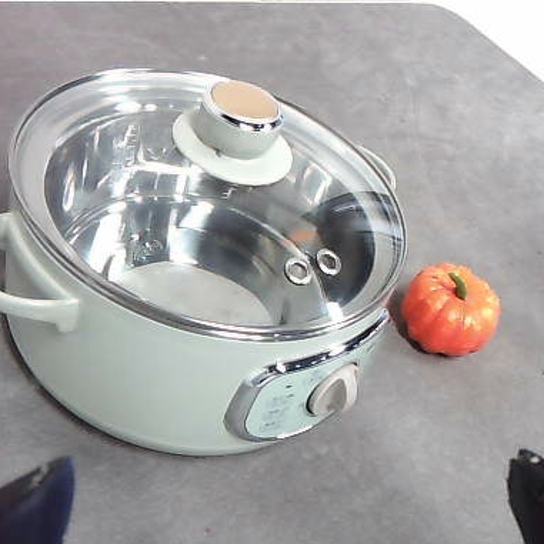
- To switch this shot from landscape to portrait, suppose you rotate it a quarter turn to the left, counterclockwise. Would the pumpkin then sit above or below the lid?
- above
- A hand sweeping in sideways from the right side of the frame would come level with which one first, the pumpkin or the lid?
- the pumpkin
